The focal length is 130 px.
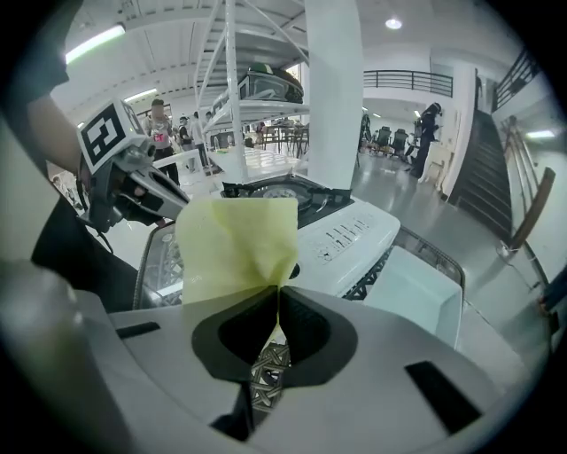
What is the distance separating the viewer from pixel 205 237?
0.10 meters

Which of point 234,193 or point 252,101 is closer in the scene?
point 234,193

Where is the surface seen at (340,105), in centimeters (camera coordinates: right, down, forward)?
(33.0, -63.3, 55.3)

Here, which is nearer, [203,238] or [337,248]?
[203,238]

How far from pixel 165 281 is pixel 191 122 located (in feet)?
15.37

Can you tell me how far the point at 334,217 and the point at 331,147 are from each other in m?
0.70

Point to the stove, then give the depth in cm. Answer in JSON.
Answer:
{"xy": [333, 225], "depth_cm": 18.6}

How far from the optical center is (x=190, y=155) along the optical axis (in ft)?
5.00

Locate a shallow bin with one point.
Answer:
[420,298]

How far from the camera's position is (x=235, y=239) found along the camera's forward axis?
10.6 cm

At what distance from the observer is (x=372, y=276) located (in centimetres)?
18.8

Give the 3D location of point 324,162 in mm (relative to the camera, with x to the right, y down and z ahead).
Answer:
(277, -369, 764)

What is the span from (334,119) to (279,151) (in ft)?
10.40

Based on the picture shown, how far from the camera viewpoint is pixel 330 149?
709 millimetres

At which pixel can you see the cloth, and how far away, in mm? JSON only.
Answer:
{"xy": [235, 248], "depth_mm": 106}

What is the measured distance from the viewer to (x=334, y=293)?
121 mm

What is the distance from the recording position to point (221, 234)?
0.11 meters

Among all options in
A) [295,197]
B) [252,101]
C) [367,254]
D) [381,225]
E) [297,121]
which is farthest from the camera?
[297,121]

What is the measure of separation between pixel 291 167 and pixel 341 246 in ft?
2.92

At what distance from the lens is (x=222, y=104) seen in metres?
0.91
